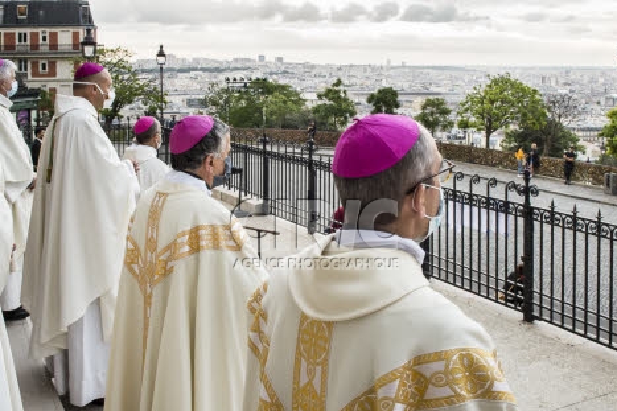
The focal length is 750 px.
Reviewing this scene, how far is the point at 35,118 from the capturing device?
23.8 m

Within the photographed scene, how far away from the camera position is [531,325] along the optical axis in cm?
812

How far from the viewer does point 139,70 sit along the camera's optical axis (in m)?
58.6

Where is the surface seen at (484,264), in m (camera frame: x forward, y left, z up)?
(15.37, -3.62, -1.23)

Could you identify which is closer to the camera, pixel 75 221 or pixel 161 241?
pixel 161 241

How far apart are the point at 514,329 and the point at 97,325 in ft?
15.3

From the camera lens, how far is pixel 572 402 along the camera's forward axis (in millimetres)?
6005

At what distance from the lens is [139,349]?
11.5 feet

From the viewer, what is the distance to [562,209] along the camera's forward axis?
27.8 metres

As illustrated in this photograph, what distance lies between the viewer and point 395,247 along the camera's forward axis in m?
1.84

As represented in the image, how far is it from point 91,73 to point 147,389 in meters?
2.89

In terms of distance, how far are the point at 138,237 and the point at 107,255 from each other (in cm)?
159

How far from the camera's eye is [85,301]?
499 cm

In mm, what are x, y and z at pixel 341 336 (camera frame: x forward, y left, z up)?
(1825, -81, -321)

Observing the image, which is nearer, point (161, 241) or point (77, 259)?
point (161, 241)

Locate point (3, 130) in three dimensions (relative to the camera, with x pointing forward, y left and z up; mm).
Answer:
(5944, 2402, 591)

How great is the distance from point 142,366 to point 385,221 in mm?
2033

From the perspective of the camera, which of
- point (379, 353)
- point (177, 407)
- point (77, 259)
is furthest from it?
point (77, 259)

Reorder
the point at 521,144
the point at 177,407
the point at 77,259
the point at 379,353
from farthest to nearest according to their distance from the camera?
the point at 521,144
the point at 77,259
the point at 177,407
the point at 379,353

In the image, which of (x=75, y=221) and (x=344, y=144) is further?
(x=75, y=221)

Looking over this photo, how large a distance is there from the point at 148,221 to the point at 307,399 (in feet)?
5.91

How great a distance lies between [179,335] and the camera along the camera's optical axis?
3.27 meters

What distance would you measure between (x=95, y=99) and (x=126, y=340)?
7.92 ft
